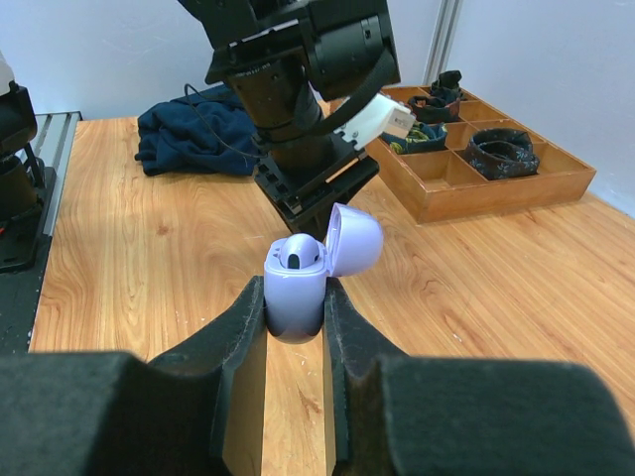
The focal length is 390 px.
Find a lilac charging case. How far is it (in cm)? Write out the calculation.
Position in the image: (294, 292)
Endpoints: (267, 322), (358, 210)
Apparent size = √((358 - 267)² + (322 - 210)²) = 144 px
Physical size ≈ 4.6 cm
Depth = focal length × physical size / apparent size = 390 × 4.6 / 144 = 12.5 cm
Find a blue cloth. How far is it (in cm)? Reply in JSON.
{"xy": [177, 143], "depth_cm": 51.7}
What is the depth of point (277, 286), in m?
0.117
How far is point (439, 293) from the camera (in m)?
0.390
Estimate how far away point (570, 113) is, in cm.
60.3
